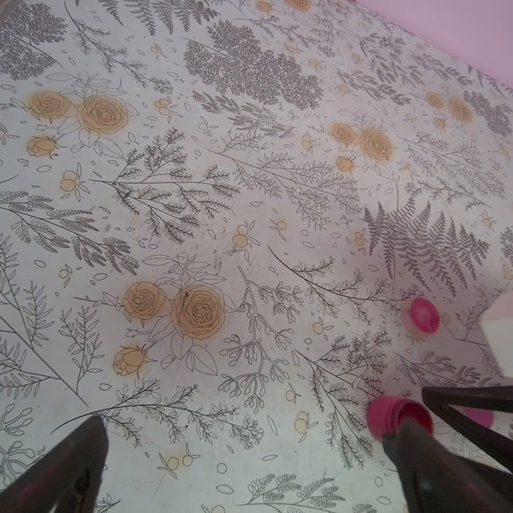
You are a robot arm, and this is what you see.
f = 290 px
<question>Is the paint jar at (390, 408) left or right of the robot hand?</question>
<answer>It's right for the paint jar at (390, 408).</answer>
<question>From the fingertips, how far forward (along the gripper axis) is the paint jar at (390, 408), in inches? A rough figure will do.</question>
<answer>Around 3 in to go.</answer>
